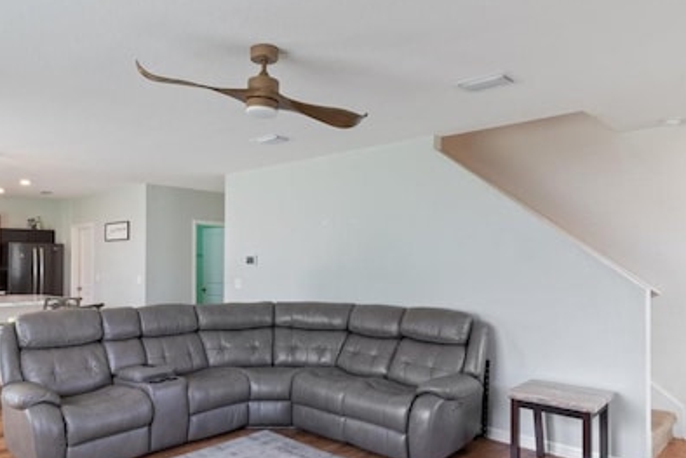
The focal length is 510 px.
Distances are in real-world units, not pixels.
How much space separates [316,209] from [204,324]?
169 cm

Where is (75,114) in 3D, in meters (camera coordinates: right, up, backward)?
(-2.00, 0.85, -3.77)

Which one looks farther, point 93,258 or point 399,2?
point 93,258

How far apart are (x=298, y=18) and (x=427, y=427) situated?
2578 mm

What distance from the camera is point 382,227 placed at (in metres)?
4.96

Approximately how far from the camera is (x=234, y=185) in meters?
6.37

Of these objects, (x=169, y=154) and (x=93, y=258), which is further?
(x=93, y=258)

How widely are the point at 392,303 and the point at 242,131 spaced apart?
2.08m

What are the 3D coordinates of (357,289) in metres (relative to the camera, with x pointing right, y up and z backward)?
(0.13, -0.62, -5.10)

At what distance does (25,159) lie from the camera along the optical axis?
17.6 feet

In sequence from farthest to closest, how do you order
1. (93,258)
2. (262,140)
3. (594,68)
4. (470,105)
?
(93,258), (262,140), (470,105), (594,68)

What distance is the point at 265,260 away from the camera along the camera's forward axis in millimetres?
5985

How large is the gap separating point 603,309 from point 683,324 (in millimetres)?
1070

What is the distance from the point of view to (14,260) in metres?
8.09

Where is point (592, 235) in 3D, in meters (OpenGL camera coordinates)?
(2.20, -0.08, -4.76)

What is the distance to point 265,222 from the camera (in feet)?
19.7

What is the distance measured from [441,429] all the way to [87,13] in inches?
124

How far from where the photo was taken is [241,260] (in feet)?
20.6

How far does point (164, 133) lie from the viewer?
172 inches

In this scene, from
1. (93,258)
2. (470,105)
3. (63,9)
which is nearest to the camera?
(63,9)

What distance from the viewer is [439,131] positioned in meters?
4.51

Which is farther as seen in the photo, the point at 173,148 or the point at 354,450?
the point at 173,148

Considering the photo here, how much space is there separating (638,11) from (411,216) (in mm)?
2575
